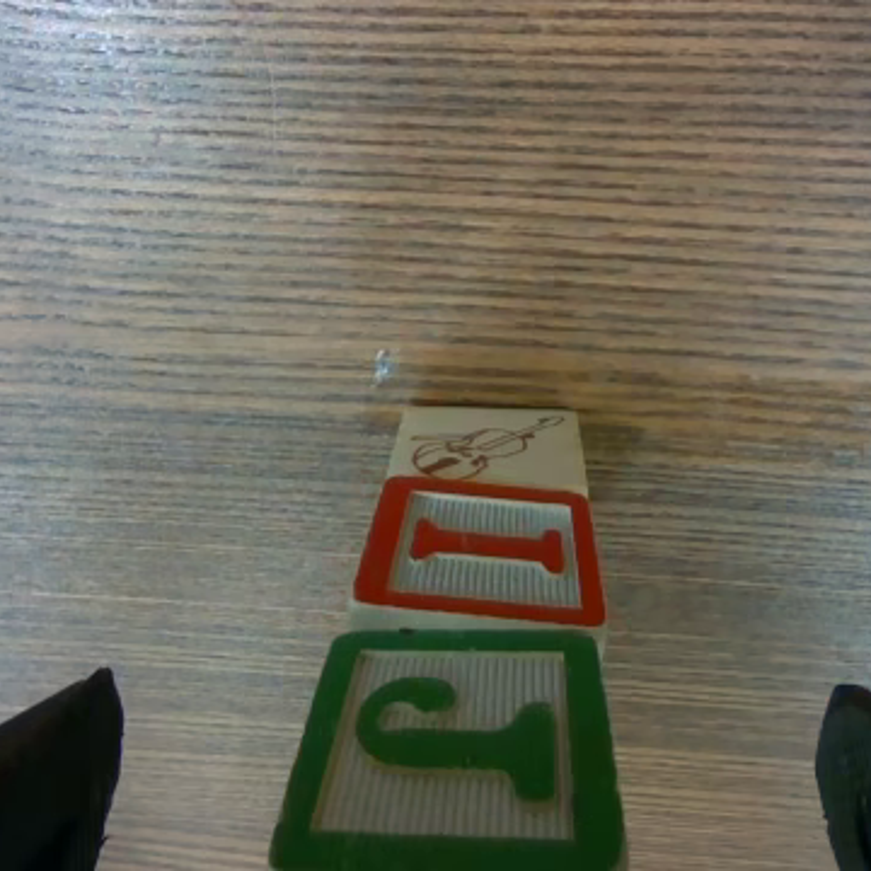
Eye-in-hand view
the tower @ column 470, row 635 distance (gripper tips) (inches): 0.6
